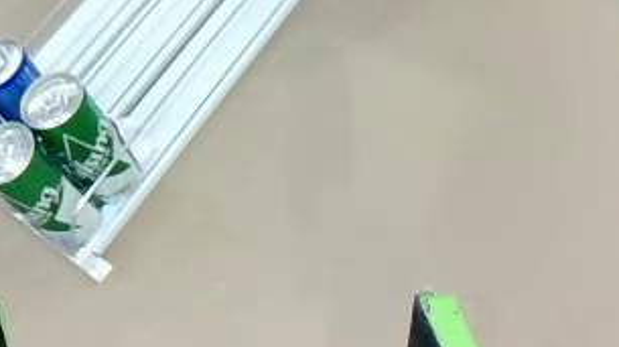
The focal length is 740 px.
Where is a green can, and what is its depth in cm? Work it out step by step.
Location: (84, 143)
Opposite edges: (53, 158), (106, 115)
Apparent span = √((106 − 53)² + (158 − 115)²) = 68 px
Physical span ≈ 5.4 cm
Distance = focal length × physical span / apparent span = 740 × 5.4 / 68 = 58.8 cm
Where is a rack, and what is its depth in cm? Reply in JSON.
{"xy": [169, 31], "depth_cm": 73.8}
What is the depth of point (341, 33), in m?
0.688
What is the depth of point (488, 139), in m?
0.590
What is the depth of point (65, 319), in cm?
59.6
